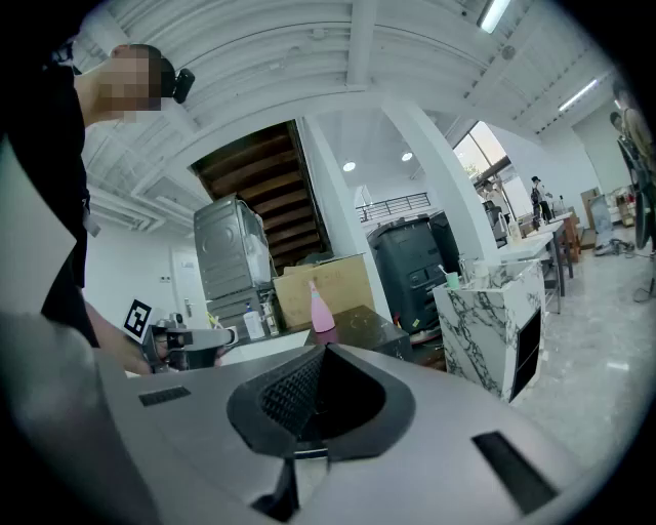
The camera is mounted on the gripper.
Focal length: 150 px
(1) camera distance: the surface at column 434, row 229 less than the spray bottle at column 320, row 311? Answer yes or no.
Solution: no
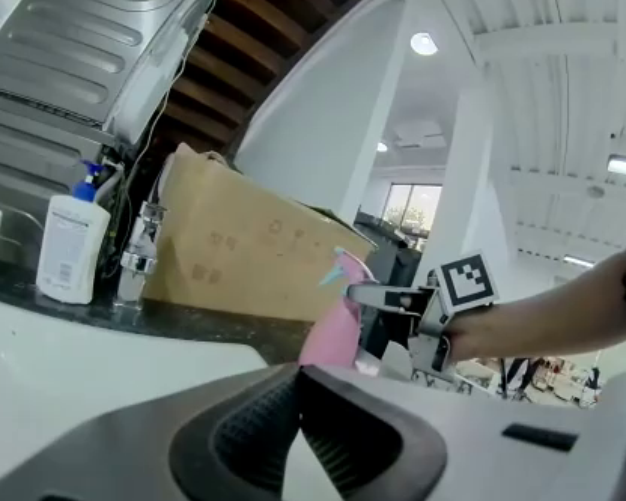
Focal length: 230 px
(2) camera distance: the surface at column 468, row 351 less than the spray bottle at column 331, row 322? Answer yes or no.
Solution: yes
